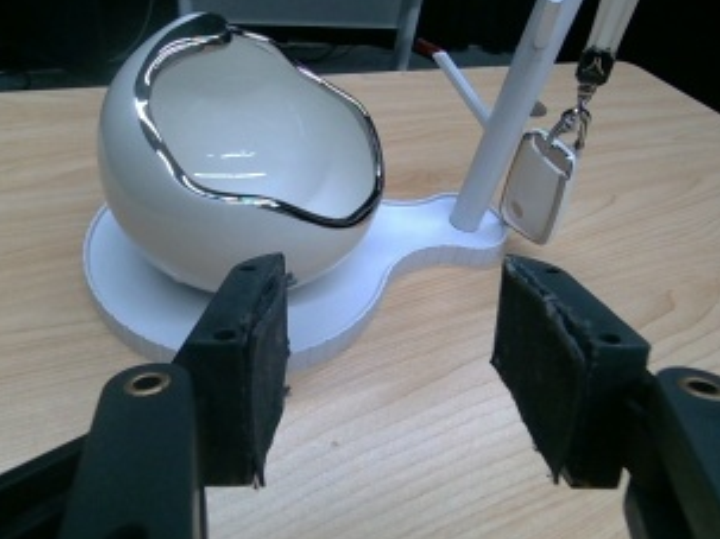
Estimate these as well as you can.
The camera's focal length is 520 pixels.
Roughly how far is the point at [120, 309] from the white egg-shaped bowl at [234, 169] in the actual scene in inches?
3.8
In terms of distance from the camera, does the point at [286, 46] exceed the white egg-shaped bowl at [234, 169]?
yes
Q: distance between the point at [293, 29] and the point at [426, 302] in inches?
78.3
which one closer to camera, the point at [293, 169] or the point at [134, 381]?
point at [134, 381]
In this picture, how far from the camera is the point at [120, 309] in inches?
9.6
